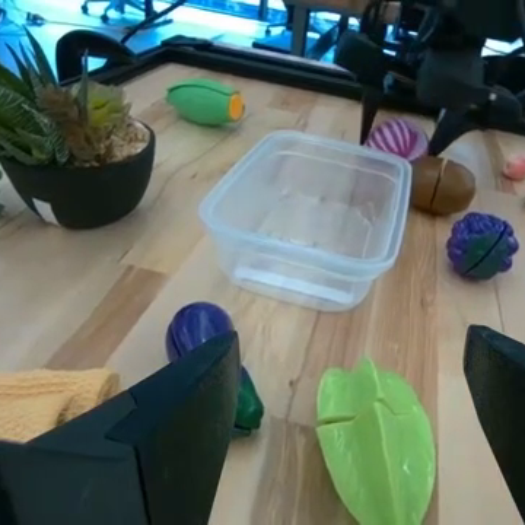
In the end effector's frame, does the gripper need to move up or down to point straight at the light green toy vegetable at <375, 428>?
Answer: Down.
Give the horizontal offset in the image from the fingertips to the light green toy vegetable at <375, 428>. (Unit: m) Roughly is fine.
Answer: Right: 0.02m.
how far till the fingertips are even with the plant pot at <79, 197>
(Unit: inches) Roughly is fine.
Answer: 8in.
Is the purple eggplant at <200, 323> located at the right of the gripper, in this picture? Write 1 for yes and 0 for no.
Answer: 0
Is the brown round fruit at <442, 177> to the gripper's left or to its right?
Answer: Right.
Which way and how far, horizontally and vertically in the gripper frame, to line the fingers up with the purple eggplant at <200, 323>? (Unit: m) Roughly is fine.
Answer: Left: 0.06m; down: 0.05m.
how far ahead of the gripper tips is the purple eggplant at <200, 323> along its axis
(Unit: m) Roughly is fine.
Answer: 0.12m.
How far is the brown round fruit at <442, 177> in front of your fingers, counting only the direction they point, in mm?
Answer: 315mm.
